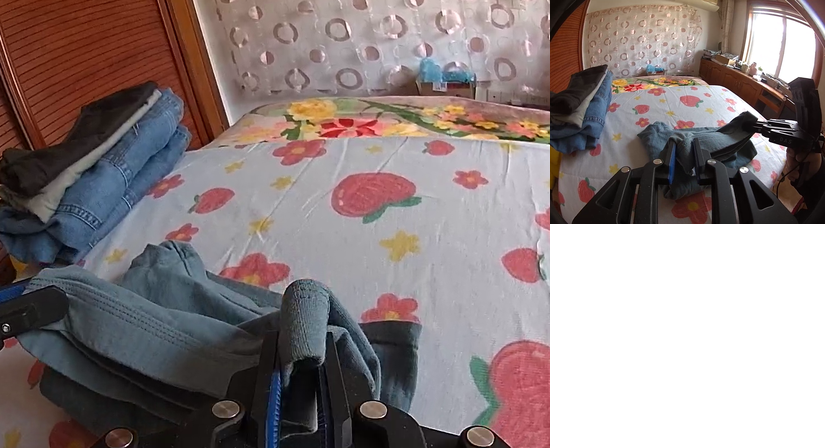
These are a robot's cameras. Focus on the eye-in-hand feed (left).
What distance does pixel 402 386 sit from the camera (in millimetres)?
144

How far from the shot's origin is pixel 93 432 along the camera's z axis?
0.531ft

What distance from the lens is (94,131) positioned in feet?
1.297

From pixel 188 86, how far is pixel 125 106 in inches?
40.15

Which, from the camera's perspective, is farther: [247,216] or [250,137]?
[250,137]

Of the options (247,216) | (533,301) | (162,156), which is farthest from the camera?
(162,156)

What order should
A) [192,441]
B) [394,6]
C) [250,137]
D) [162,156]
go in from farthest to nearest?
[394,6], [250,137], [162,156], [192,441]

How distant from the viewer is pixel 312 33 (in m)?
1.860

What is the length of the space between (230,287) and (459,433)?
0.179m

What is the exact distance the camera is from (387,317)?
0.653 feet

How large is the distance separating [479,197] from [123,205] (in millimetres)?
382

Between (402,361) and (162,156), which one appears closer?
(402,361)

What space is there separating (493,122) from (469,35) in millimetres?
901

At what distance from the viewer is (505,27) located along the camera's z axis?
52.84 inches

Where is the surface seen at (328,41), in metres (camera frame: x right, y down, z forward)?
(0.301, -1.091, 1.855)

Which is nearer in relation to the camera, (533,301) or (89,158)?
(533,301)

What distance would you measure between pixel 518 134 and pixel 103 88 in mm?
1332

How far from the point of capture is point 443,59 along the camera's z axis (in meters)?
1.651

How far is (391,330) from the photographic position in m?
0.158

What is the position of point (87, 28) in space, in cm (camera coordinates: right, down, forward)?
(-59.9, -62.9, 85.8)

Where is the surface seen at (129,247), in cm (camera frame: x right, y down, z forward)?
(-15.3, 2.2, 34.2)

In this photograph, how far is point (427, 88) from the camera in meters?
1.591

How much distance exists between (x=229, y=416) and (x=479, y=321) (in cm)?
16.8
